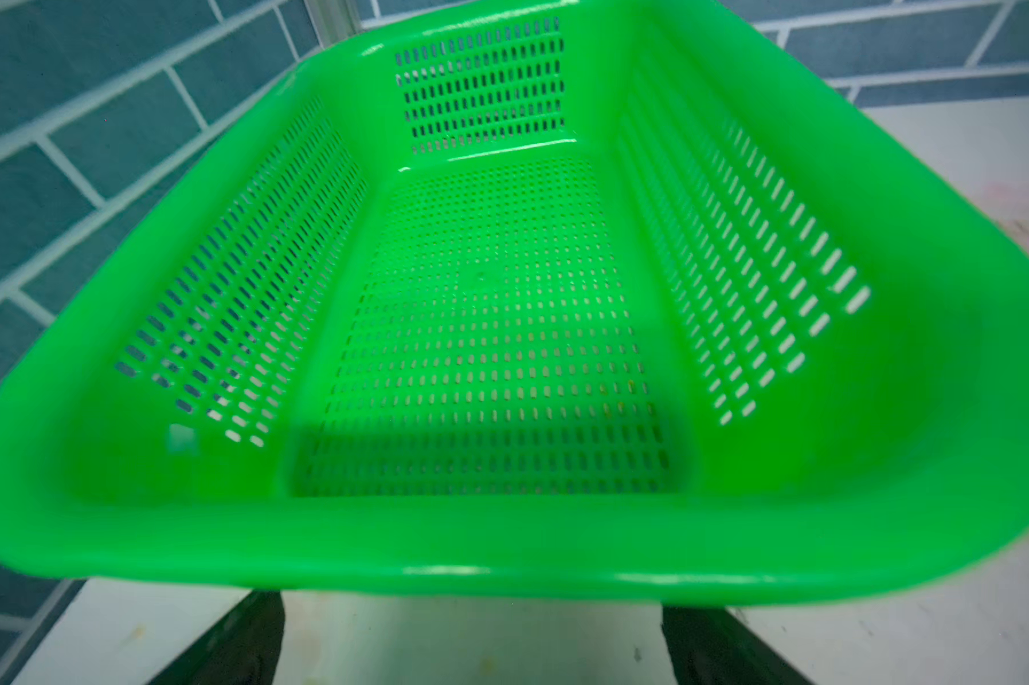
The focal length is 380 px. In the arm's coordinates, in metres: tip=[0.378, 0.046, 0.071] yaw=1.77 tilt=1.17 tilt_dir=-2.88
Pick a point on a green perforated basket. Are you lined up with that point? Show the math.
Green perforated basket: at (556, 316)
Where the gripper would land if lowered straight down: (493, 636)
Gap right in the picture: about 0.044 m
Gap up in the picture: about 0.140 m
Picture right, in the arm's axes = (cos(yaw), sin(yaw)) = (cos(1.77), sin(1.77)) = (-0.198, 0.980)
Picture up, in the arm's axes = (-sin(yaw), cos(yaw)) = (-0.980, -0.198)
Move = gap right * picture right + gap up * picture up = 0.044 * (-0.198, 0.980) + 0.140 * (-0.980, -0.198) = (-0.146, 0.015) m
Goal = tip + move = (0.378, 0.046) + (-0.146, 0.015) = (0.232, 0.061) m
Length of the move = sqrt((-0.146)^2 + 0.015^2) = 0.147 m
Lined up (within 0.02 m)? 0.147 >= 0.02, so no
